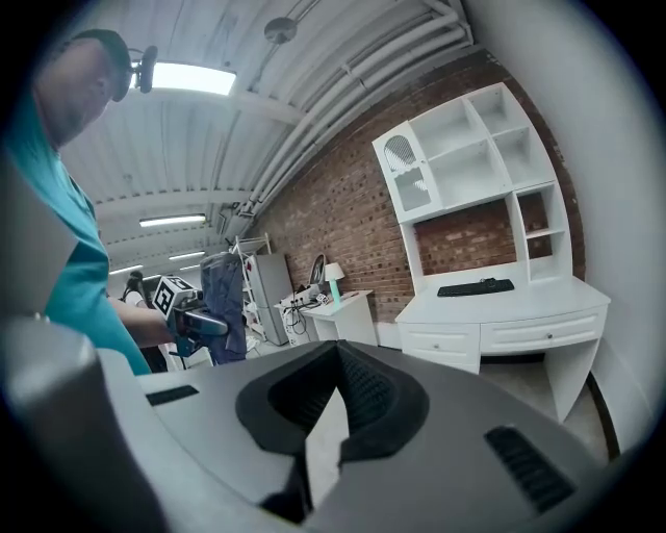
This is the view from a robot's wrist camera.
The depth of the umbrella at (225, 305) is 24.8 centimeters.
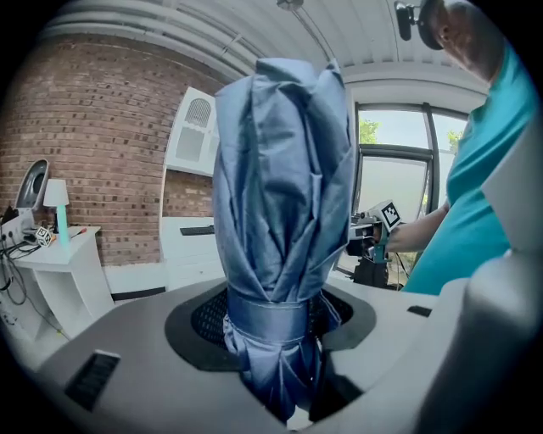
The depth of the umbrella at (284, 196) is 6.7 centimeters.
